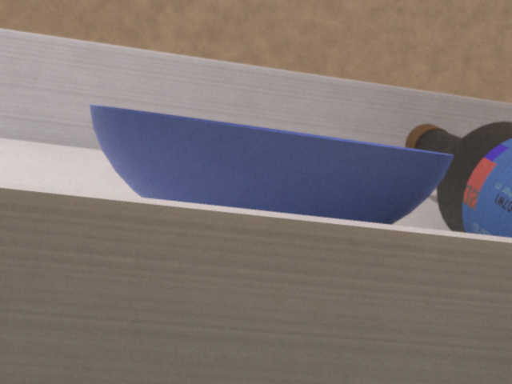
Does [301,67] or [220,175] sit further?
[301,67]

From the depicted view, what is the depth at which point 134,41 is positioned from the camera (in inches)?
144.02

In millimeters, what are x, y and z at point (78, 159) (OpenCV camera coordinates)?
(-115, -21, 581)

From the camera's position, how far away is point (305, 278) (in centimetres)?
24.1

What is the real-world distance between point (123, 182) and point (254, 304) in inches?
12.39

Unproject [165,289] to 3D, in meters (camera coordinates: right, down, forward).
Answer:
(-0.024, 0.025, 0.235)

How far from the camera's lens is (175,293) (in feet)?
0.772

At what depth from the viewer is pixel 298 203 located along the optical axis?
0.936ft

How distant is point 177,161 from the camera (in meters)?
0.284

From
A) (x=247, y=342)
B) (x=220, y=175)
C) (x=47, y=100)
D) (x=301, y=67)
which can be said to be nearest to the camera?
(x=247, y=342)

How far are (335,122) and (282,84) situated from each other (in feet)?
0.160

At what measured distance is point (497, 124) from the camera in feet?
1.667

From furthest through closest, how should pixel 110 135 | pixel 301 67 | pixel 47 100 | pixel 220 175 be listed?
pixel 301 67, pixel 47 100, pixel 110 135, pixel 220 175

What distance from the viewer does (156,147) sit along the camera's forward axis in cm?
28.7

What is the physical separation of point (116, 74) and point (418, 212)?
0.730ft

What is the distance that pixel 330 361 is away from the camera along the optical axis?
249mm

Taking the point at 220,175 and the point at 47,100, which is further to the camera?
the point at 47,100

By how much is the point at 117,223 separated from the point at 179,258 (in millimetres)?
19

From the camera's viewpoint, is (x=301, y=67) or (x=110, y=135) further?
(x=301, y=67)

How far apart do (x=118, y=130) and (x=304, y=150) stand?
0.213ft

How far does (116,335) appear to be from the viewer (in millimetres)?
235

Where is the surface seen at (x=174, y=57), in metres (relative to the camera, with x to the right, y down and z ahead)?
(-0.056, -0.092, 0.613)

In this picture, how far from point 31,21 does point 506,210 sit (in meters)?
3.485
